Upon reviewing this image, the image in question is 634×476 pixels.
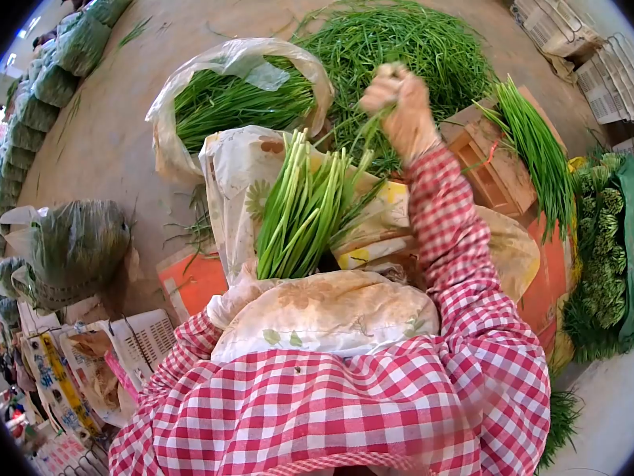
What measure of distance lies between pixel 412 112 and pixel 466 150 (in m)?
0.459

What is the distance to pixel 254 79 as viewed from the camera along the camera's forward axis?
589 millimetres

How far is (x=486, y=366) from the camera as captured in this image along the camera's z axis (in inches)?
4.96

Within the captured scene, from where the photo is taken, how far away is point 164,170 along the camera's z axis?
610 mm

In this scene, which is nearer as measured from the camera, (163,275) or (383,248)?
(383,248)

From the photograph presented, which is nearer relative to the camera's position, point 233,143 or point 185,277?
point 233,143

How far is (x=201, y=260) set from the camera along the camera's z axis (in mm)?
825

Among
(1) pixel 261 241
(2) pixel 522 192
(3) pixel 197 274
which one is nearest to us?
(1) pixel 261 241

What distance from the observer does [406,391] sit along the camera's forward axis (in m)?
0.106

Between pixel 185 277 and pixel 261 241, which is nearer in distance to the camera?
pixel 261 241

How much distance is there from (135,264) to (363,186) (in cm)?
101.1

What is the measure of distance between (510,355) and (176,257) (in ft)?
3.325

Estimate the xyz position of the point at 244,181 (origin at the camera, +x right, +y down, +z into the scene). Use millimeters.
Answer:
(-112, -87, 355)

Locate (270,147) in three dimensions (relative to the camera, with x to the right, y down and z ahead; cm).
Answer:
(-7.8, -15.0, 38.2)

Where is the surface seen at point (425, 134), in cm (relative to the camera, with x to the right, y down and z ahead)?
(12.6, -12.1, 24.6)

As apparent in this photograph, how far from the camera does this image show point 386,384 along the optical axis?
0.391ft

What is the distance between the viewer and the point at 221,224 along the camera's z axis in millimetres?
400

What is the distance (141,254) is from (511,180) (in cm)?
134.7

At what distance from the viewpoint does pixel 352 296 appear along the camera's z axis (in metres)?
0.249

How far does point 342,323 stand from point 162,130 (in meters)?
0.731

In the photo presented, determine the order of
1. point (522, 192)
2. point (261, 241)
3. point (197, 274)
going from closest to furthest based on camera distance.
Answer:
point (261, 241)
point (522, 192)
point (197, 274)

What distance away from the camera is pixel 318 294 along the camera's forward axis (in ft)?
0.748

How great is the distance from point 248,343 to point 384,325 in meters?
0.124
